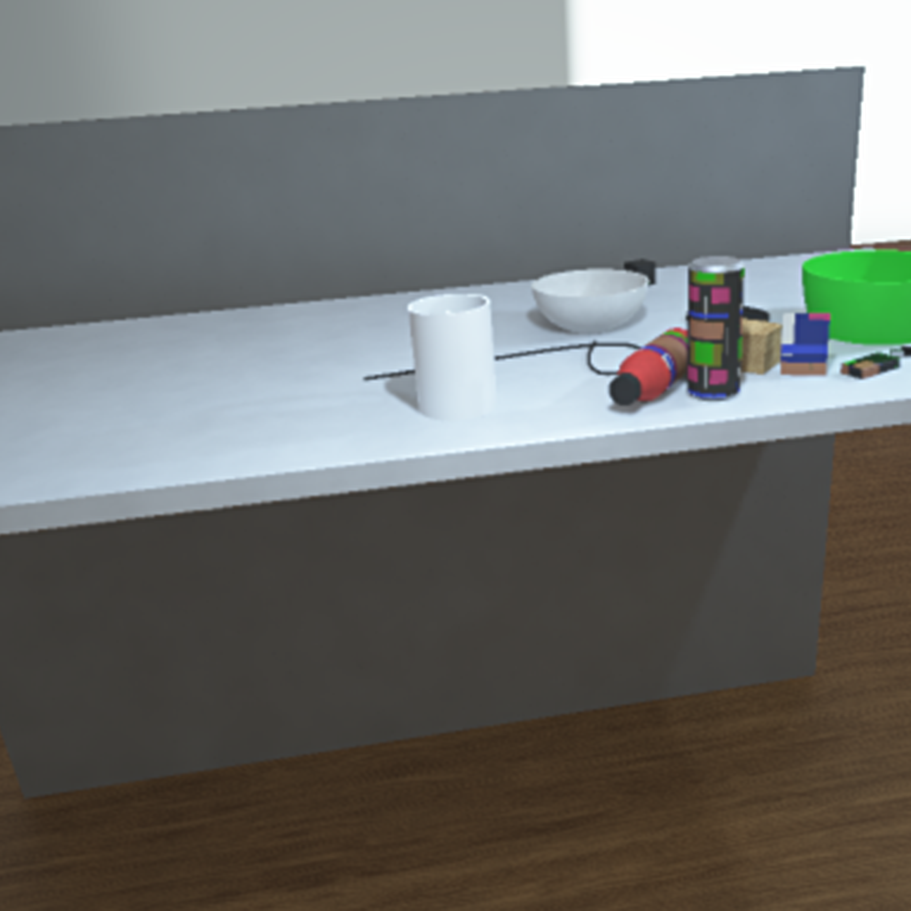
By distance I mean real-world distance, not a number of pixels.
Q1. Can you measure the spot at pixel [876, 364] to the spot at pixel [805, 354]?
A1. 0.071 m

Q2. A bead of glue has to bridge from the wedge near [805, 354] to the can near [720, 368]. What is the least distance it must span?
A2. 0.064 m

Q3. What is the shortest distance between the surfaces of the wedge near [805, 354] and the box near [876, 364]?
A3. 0.014 m

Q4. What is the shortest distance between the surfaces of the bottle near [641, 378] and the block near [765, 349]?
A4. 0.031 m

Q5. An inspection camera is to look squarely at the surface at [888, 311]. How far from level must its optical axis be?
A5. 10 degrees

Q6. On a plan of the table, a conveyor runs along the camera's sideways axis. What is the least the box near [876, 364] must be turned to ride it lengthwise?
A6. 28 degrees

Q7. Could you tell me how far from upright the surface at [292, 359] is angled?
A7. 90 degrees

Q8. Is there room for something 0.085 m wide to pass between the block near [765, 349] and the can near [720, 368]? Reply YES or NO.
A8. NO

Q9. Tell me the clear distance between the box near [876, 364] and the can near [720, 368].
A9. 0.118 m

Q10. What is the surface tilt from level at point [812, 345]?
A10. 72 degrees

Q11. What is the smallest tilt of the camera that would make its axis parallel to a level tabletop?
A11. 23 degrees

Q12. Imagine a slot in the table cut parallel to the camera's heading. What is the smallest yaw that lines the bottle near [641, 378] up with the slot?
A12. 37 degrees

